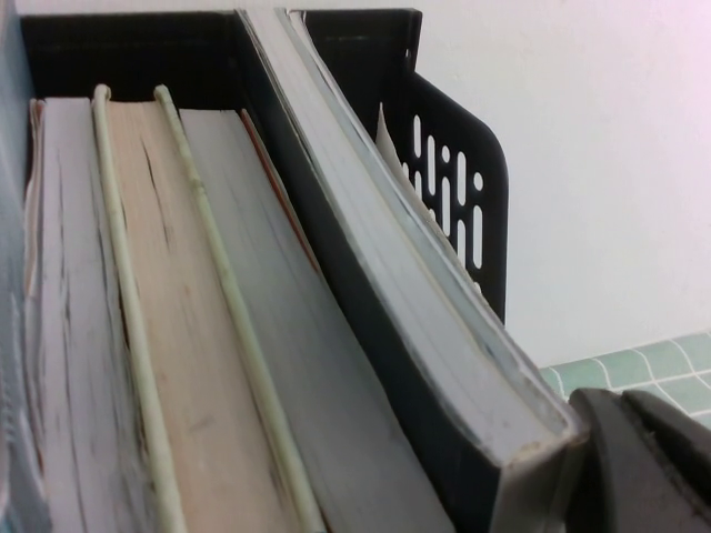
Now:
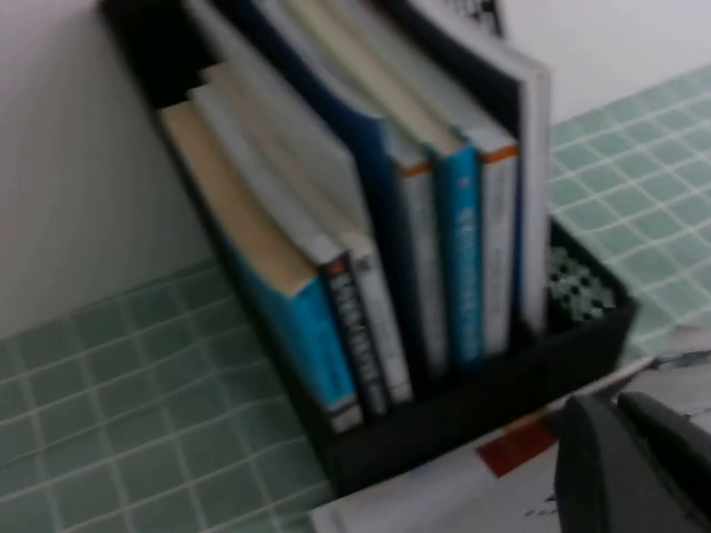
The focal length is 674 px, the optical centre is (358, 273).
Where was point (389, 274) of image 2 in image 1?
out of view
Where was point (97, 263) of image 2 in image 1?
out of view
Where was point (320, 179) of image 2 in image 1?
out of view
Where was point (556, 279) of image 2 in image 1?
out of view
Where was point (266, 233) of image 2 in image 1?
out of view
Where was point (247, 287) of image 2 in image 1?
out of view
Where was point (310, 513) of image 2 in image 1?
out of view
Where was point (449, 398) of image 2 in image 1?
out of view
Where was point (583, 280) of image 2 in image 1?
out of view
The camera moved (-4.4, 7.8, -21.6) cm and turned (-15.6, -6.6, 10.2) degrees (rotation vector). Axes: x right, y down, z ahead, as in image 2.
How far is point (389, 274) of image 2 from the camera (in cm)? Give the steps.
Same point in image 1: out of view, so can't triangulate
Depth by eye ≈ 44.9 cm
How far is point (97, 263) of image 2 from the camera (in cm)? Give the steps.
Same point in image 1: out of view, so can't triangulate
Depth by eye ≈ 61.6 cm
